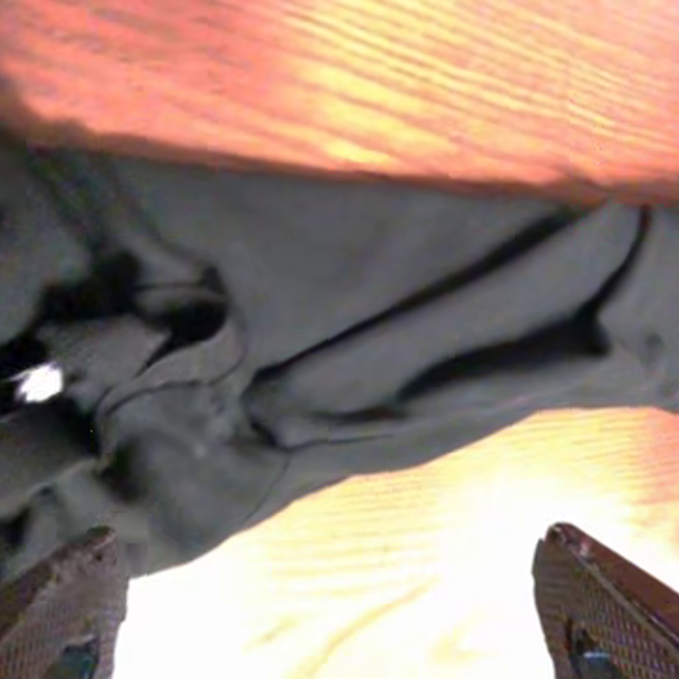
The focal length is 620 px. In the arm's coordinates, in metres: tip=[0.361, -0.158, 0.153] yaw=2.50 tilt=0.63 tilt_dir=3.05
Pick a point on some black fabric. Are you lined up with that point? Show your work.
Black fabric: pixel (300, 329)
Where the gripper would land if lowered straight down: (129, 397)
Gap right in the image ≈ 0.067 m
Gap up in the image ≈ 0.017 m
Image right, in the arm's axes = (cos(yaw), sin(yaw)) = (cos(2.50), sin(2.50)) = (-0.801, 0.598)
Image up, in the arm's axes = (-sin(yaw), cos(yaw)) = (-0.598, -0.801)
Move = gap right × image right + gap up × image up = 0.067 × (-0.801, 0.598) + 0.017 × (-0.598, -0.801) = (-0.064, 0.026) m
Goal = tip + move = (0.361, -0.158) + (-0.064, 0.026) = (0.297, -0.132) m
Length of the move = √((-0.064)² + 0.026²) = 0.069 m
Lined up (within 0.02 m)? 0.069 ≥ 0.02, so no
